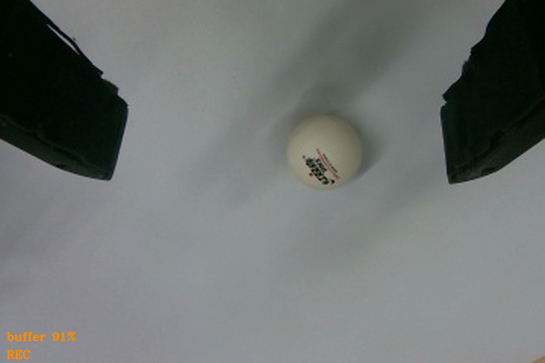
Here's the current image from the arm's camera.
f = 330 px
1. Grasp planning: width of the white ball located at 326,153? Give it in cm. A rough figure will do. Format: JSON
{"value_cm": 4}
